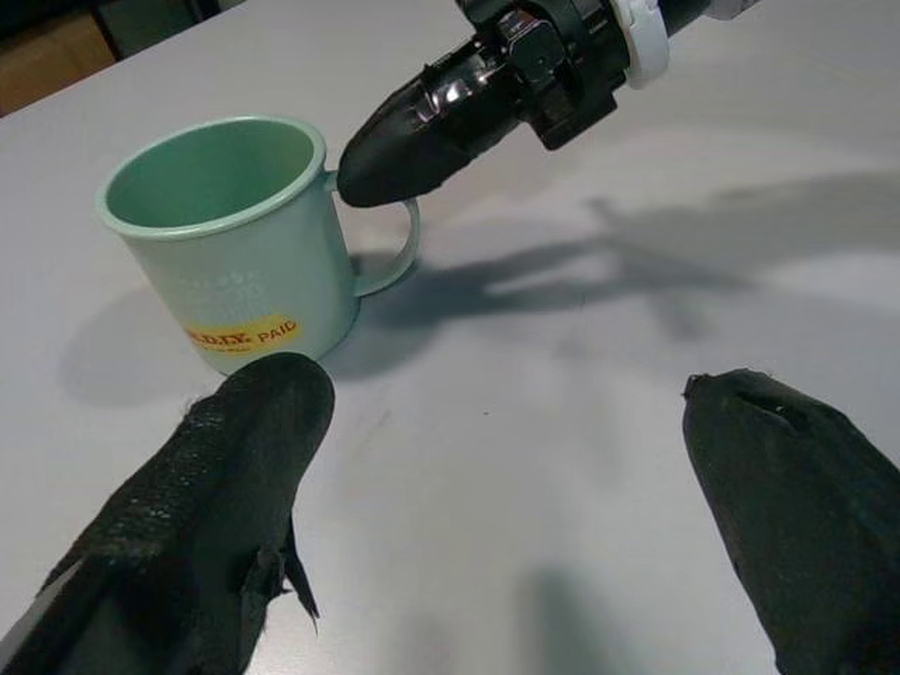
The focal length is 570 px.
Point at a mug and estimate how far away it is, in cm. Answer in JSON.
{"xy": [232, 239], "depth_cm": 19.6}
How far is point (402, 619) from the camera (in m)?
0.181
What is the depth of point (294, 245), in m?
0.214
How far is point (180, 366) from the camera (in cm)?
25.7
